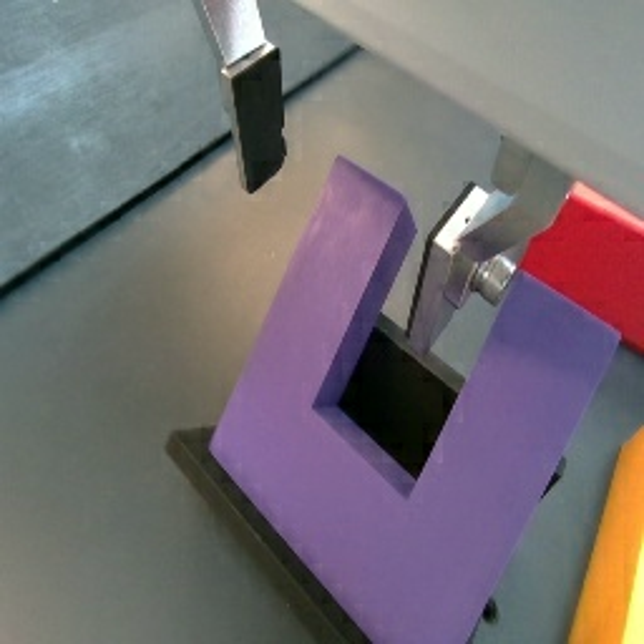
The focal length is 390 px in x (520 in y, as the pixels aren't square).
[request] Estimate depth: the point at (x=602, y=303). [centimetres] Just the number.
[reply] 22.4
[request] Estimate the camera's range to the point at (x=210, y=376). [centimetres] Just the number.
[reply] 20.7
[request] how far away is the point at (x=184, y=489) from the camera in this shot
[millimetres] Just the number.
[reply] 177
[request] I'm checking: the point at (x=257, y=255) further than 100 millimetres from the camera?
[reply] yep
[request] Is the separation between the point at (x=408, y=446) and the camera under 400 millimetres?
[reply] yep
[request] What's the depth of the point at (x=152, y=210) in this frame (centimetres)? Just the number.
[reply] 27.1
